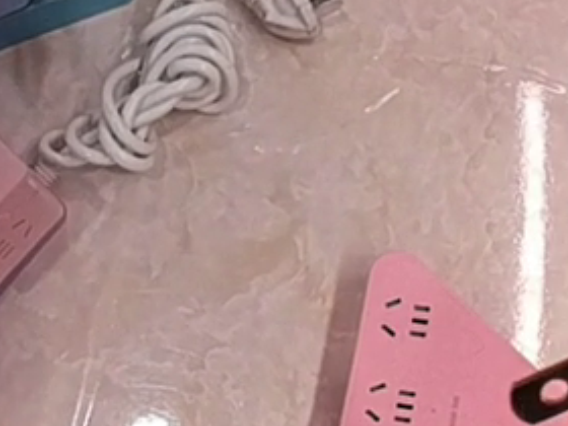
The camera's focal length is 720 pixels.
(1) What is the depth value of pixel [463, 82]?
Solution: approx. 0.410 m
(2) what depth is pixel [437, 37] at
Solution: approx. 0.418 m
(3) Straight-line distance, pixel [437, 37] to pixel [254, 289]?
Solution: approx. 0.185 m
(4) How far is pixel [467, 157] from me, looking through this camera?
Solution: approx. 0.398 m
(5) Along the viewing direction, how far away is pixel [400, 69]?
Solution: approx. 0.412 m
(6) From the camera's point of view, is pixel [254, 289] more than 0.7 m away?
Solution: no
